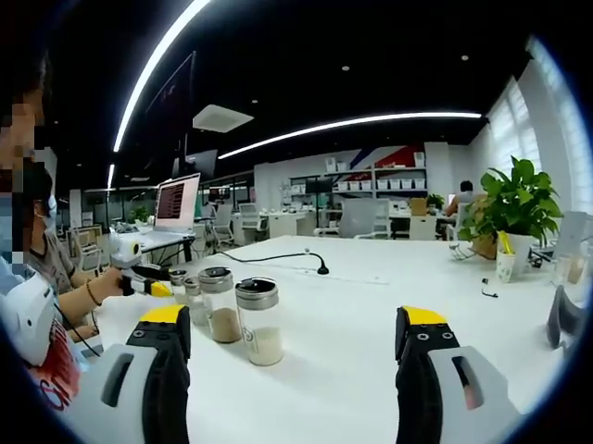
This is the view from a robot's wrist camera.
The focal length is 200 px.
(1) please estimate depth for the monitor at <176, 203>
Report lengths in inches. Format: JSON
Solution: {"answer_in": 29.9}
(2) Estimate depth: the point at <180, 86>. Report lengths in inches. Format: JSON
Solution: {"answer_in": 20.8}
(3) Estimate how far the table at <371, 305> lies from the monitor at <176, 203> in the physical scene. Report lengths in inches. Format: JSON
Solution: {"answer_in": 32.8}
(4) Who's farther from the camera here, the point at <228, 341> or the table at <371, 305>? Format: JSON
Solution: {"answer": "table at <371, 305>"}
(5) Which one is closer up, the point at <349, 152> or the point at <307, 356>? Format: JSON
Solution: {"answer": "point at <307, 356>"}
